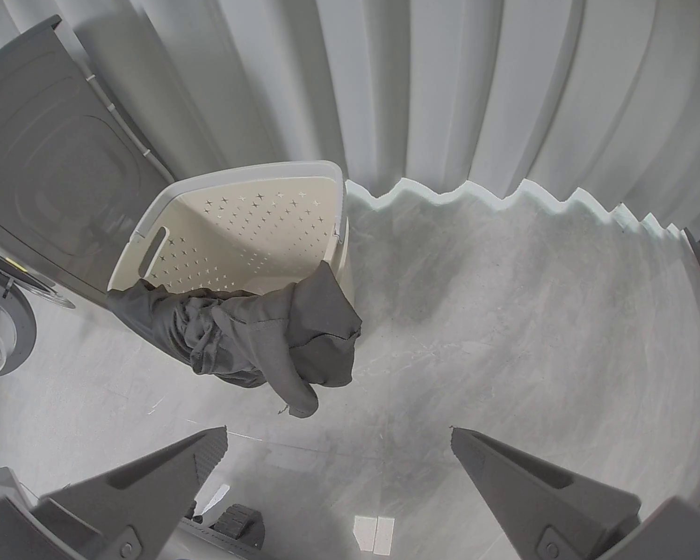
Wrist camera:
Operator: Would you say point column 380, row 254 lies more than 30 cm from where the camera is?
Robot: yes
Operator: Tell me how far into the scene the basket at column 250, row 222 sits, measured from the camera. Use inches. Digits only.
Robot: 18.7
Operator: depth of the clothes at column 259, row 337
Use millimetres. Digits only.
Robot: 203
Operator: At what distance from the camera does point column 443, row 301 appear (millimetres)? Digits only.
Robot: 587
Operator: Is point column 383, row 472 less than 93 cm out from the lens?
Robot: yes
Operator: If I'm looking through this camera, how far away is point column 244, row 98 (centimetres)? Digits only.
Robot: 54.0
